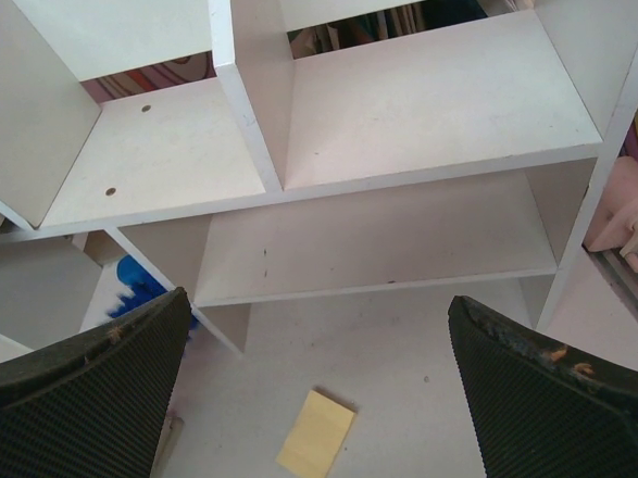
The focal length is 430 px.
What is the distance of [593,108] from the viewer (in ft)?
0.766

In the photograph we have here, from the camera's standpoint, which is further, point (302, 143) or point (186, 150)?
point (186, 150)

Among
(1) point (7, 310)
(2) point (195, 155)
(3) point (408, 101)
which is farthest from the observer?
(1) point (7, 310)

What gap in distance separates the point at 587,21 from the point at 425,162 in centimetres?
11.0

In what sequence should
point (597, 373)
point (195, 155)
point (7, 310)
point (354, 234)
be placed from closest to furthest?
point (597, 373)
point (195, 155)
point (354, 234)
point (7, 310)

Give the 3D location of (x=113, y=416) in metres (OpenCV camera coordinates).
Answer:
(-0.047, 0.040, 0.096)

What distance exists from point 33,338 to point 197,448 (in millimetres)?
245

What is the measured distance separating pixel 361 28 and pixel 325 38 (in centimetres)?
4.2

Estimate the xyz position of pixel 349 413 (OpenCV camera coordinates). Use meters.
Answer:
(0.030, 0.170, 0.413)

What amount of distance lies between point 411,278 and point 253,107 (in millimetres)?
198

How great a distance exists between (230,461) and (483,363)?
1.252 feet

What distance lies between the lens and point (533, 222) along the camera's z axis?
1.172ft

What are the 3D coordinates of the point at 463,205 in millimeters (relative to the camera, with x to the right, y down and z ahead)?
(130, -30, 385)

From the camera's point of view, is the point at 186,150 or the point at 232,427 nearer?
the point at 186,150

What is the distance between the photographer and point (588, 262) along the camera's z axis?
1.484ft

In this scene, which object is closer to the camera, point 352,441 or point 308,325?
point 352,441

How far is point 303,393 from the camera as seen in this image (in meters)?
0.446

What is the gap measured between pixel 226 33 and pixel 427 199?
0.249 meters

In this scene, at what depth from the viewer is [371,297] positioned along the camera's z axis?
1.621ft

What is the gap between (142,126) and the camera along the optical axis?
356 millimetres

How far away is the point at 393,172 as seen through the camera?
25.5 cm

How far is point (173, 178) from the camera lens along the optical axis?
30.6cm

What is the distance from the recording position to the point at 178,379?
1.613ft
